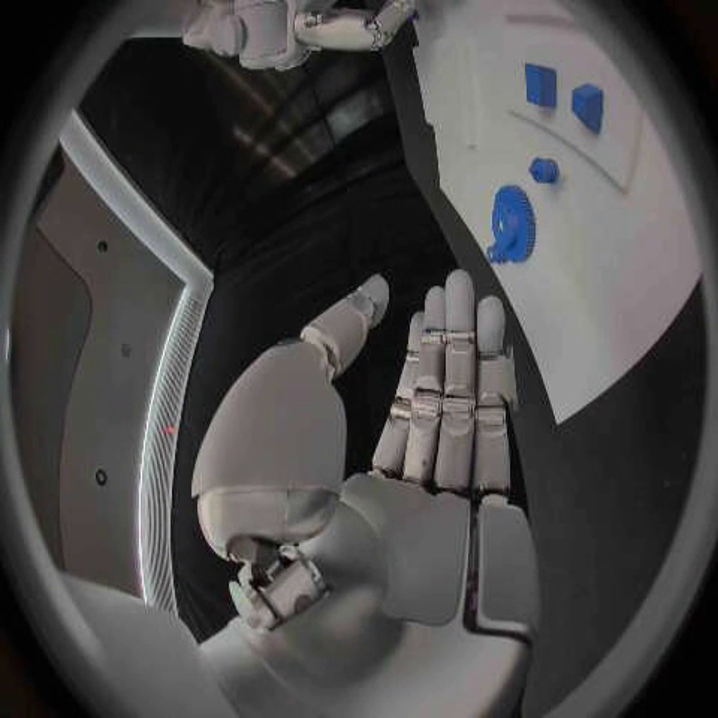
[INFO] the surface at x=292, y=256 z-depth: 112 cm
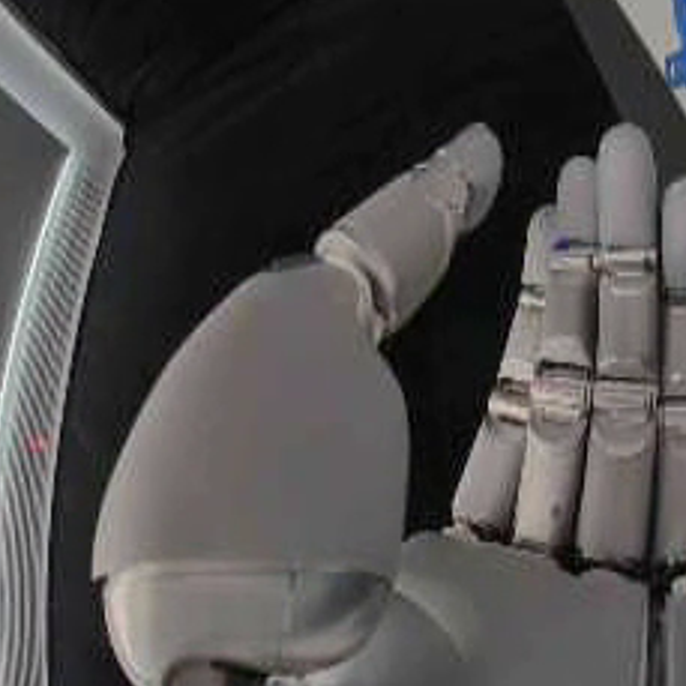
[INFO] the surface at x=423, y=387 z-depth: 66 cm
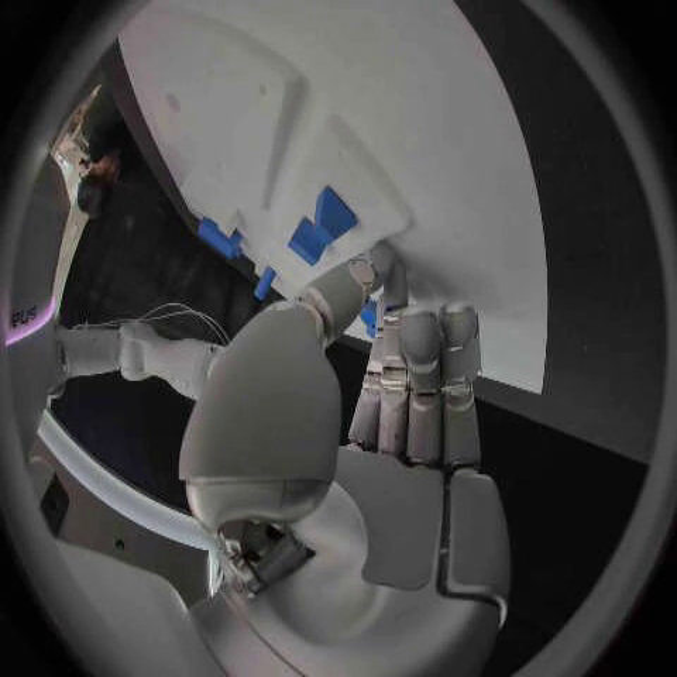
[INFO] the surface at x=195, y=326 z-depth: 81 cm
